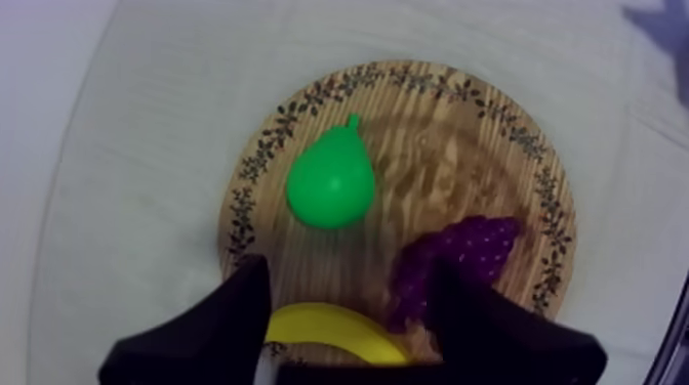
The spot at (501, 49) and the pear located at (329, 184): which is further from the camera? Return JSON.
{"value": "spot at (501, 49)"}

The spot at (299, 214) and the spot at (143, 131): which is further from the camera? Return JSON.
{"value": "spot at (143, 131)"}

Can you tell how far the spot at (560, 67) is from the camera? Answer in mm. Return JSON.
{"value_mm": 340}

